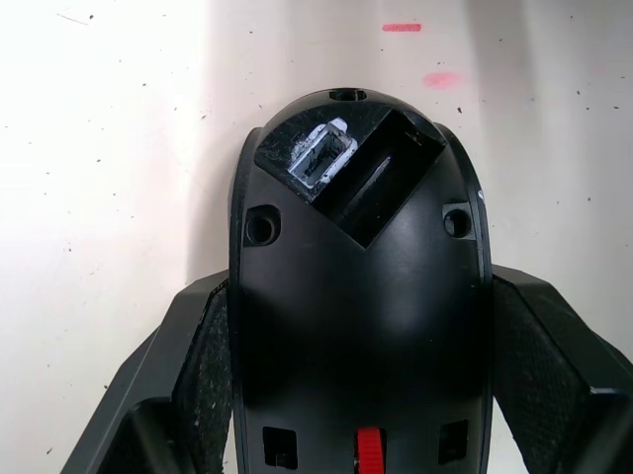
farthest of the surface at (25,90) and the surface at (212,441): the surface at (25,90)
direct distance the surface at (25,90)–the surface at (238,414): 10.8 cm
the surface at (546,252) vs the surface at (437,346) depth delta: 2.6 cm
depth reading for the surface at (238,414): 8.3 cm
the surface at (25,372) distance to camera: 9.9 cm
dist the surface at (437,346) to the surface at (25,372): 10.2 cm
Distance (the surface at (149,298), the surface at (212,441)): 4.4 cm
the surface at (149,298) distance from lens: 10.1 cm
